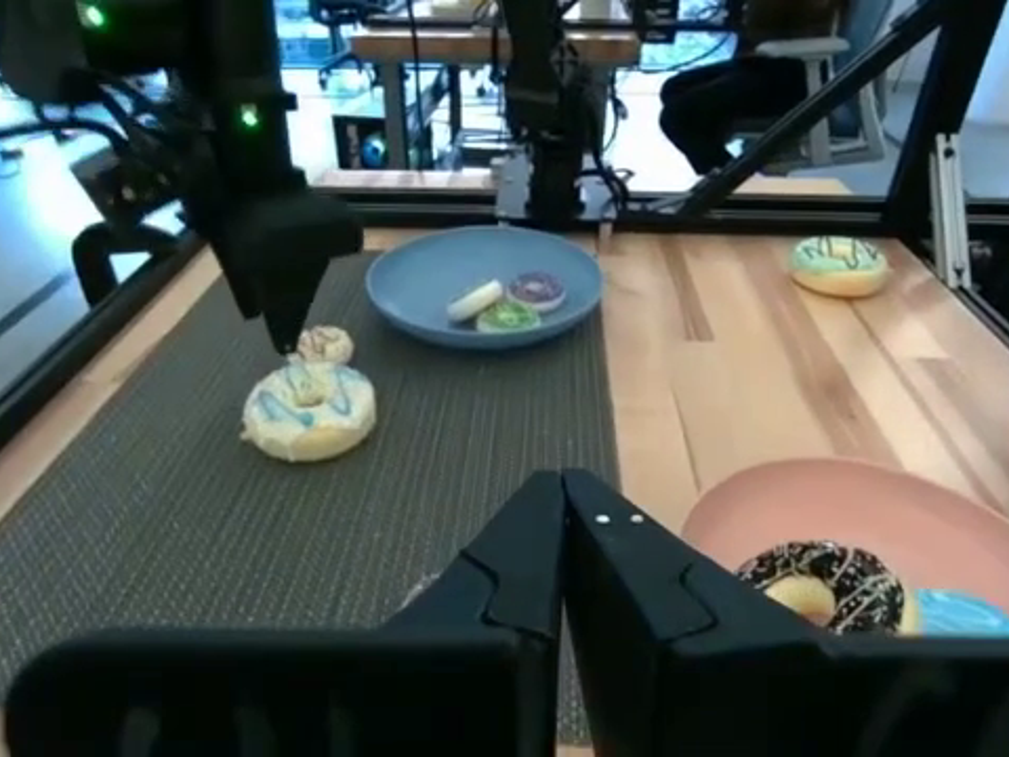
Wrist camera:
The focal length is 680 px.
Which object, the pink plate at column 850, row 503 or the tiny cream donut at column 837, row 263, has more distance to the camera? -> the tiny cream donut
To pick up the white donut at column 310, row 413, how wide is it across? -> roughly 8.2 centimeters
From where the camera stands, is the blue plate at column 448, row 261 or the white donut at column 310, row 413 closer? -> the white donut
